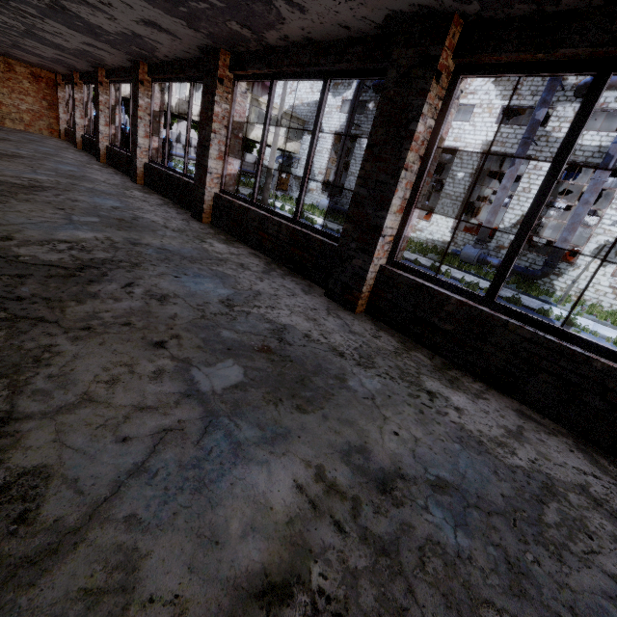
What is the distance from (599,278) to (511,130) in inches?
394

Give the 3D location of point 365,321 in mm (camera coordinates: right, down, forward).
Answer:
(739, 168, 3975)

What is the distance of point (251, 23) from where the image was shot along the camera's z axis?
4305 millimetres

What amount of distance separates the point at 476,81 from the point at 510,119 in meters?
10.8

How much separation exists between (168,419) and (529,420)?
9.87 feet

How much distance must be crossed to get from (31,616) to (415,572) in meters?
1.46

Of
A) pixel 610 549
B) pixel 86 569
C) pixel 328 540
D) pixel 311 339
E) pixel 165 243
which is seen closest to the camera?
pixel 86 569

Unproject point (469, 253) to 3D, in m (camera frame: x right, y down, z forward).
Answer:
(10.35, -3.55, 19.77)

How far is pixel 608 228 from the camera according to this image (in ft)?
53.3

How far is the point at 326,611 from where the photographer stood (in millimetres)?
1197

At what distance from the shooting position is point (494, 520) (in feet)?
5.75

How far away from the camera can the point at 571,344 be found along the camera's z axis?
2793mm

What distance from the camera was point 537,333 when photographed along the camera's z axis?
2.87 meters

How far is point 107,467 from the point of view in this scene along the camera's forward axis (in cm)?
150

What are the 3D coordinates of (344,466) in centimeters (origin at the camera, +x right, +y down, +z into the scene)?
(22, 94, 184)

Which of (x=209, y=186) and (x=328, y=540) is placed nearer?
(x=328, y=540)

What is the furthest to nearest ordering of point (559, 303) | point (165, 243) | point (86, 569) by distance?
point (559, 303) → point (165, 243) → point (86, 569)

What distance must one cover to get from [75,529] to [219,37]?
21.9 feet

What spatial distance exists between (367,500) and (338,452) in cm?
32

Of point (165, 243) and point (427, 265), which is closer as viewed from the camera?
point (165, 243)

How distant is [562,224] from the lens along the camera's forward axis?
3153 cm

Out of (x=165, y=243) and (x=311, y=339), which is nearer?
(x=311, y=339)

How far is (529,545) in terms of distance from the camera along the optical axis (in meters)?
1.67
